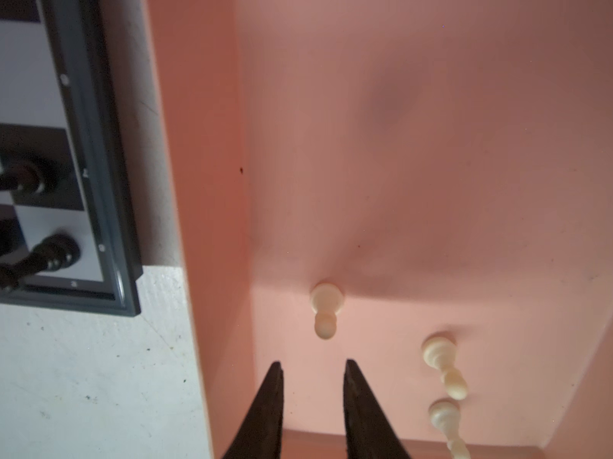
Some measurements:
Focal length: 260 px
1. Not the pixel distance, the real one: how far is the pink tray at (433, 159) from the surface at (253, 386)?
137 millimetres
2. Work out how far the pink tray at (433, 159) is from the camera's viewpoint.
It's roughly 99 millimetres from the lens.
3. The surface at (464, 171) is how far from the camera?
Its depth is about 100 millimetres.
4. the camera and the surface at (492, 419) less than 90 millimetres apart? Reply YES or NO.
NO
